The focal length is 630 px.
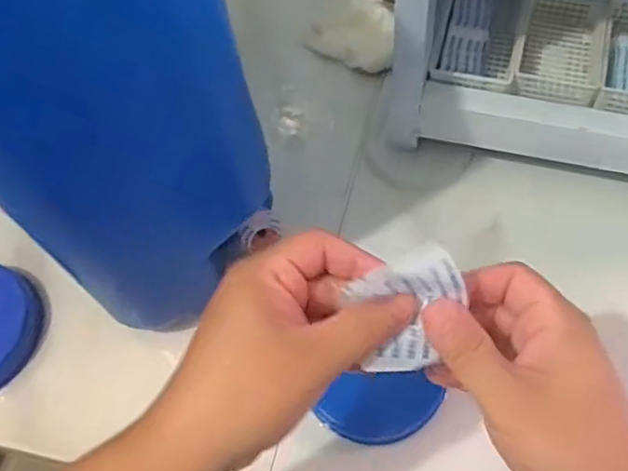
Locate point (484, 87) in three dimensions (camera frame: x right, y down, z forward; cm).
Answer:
(15.2, -13.2, 54.9)

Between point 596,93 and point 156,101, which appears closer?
point 156,101

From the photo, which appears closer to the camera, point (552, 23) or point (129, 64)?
point (129, 64)

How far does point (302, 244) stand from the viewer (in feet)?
1.06

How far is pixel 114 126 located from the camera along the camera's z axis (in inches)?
13.96

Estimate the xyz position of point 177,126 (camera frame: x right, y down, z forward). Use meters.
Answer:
(-0.078, -0.063, 0.376)

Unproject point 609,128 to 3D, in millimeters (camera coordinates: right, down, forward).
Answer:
(252, -91, 513)

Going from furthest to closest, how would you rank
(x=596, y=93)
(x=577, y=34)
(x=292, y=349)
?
(x=577, y=34)
(x=596, y=93)
(x=292, y=349)

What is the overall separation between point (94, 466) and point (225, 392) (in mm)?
65

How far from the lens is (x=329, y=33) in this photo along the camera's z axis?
2.296ft

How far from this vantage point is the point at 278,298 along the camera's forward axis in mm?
308

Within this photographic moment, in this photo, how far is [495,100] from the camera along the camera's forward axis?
21.42 inches

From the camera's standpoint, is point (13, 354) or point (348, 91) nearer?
point (13, 354)

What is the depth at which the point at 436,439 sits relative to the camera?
48.3 centimetres

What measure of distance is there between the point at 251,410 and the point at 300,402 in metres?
0.02

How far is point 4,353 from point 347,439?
288 millimetres

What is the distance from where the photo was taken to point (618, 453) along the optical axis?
267mm

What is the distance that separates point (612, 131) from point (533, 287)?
26.7cm

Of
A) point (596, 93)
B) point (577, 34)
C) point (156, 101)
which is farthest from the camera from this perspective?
point (577, 34)

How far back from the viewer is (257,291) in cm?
30.8

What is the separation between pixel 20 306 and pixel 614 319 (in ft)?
1.66

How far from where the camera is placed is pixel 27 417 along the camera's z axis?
64.8 centimetres

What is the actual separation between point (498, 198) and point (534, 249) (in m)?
0.06
